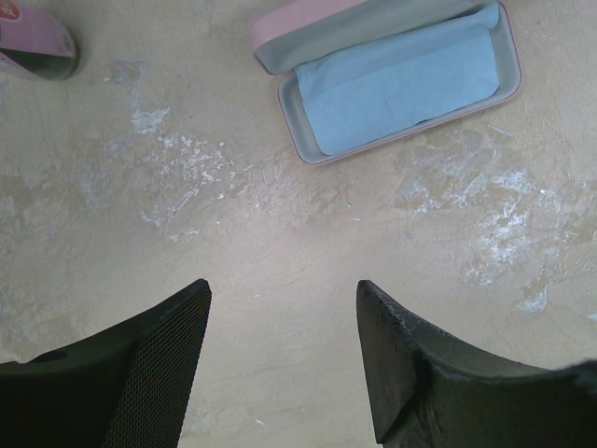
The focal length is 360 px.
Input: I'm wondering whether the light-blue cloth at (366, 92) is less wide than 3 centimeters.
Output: No
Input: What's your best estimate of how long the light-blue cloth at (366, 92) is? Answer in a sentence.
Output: The physical length of the light-blue cloth at (366, 92) comes to roughly 13.6 centimeters.
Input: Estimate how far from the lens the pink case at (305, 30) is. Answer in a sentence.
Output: In camera coordinates, the pink case at (305, 30) has a depth of 19.3 centimeters.
